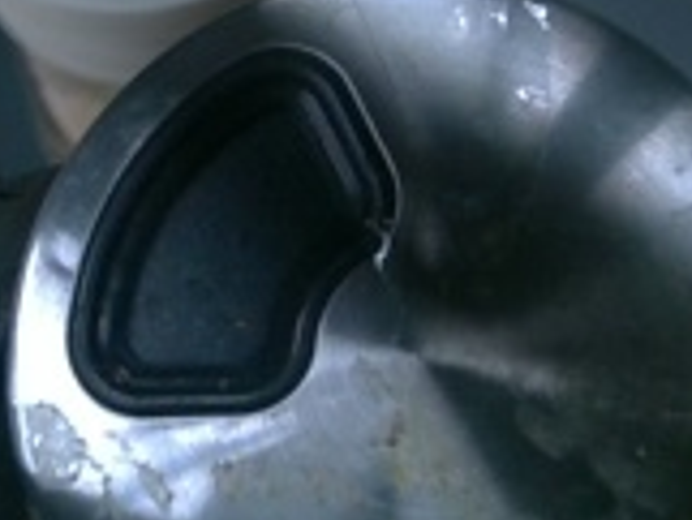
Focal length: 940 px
**Question:** Looking at this photo, what's the depth of the spot at pixel (165, 126)?
**Answer:** around 70 mm

**Question:** So how far away from us is the spot at pixel (608, 410) in this picture?
**Answer:** around 71 mm

**Question:** How far off is the jar at pixel (419, 333) from whoever took this picture?
**Answer:** around 72 mm

**Question:** Estimate the camera's range to the spot at pixel (664, 294).
**Answer:** around 71 mm

**Question:** The spot at pixel (161, 358) is how far from the camera?
**Answer:** around 72 mm

**Question:** Can you estimate how far the spot at pixel (664, 294) is from the jar at pixel (419, 333)?
**Answer:** around 18 mm

**Question:** How far does the spot at pixel (36, 165) lie from the point of view of this shot?
**Answer:** around 267 mm

**Question:** dist the spot at pixel (161, 358) to the spot at pixel (36, 165)?
**Answer:** around 212 mm

